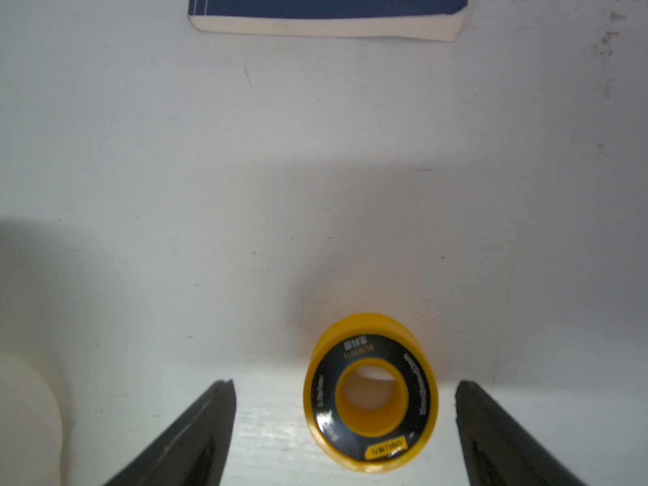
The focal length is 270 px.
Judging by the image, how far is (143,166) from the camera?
5.64 inches

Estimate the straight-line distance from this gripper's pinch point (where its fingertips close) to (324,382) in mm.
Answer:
17

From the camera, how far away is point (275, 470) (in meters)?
0.131

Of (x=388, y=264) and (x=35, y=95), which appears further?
(x=35, y=95)

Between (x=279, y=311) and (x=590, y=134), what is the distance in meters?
0.165

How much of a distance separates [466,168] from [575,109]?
2.23 inches

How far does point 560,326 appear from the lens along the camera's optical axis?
0.387ft

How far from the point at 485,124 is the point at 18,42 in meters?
0.246

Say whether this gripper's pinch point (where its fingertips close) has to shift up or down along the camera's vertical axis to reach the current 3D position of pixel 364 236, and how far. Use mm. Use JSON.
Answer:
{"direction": "up", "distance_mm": 53}

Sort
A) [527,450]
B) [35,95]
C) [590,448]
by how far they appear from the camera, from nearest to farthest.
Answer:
[527,450], [590,448], [35,95]

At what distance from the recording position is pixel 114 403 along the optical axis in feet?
0.459

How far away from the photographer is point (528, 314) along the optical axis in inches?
4.71

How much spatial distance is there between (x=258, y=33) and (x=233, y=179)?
6.9 cm

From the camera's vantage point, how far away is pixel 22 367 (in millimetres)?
138

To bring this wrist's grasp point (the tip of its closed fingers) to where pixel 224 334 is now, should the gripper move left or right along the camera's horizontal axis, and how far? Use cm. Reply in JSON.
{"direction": "left", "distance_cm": 5.4}

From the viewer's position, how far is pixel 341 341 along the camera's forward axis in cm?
11.1

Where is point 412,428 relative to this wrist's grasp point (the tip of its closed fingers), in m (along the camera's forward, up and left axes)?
(0.012, -0.019, -0.030)

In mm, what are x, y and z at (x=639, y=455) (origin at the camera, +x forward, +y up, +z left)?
(112, -87, -139)

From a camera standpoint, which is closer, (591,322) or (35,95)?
(591,322)

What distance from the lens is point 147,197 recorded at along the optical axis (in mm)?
142

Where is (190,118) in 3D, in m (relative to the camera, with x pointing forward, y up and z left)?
(0.142, 0.059, 0.067)

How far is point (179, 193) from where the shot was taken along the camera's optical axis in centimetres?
14.0

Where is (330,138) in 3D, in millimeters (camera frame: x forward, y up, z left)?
(133, 48, -4)

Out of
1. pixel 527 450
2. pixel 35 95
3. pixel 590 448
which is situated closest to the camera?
pixel 527 450

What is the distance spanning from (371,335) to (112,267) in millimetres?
131

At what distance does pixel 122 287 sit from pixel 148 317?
0.063ft
